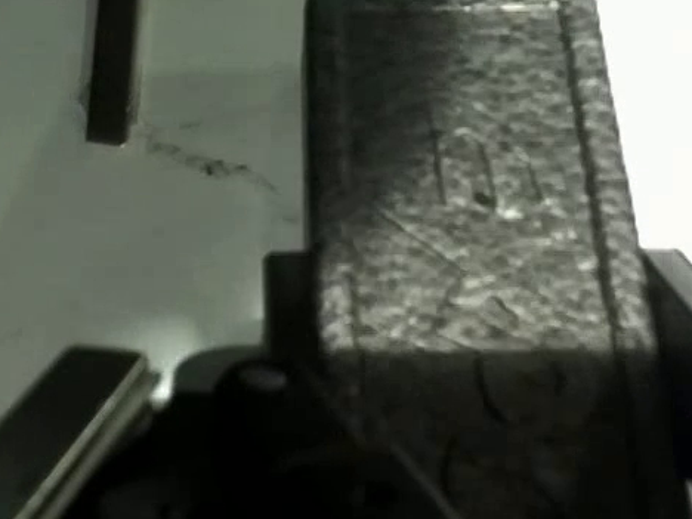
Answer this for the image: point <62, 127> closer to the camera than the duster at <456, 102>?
no
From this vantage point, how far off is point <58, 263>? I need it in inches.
10 in
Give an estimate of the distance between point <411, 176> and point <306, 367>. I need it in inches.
2 in
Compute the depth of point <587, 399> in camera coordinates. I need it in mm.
150 mm
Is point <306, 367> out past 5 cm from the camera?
yes
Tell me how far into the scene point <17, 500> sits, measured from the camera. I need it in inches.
4 in
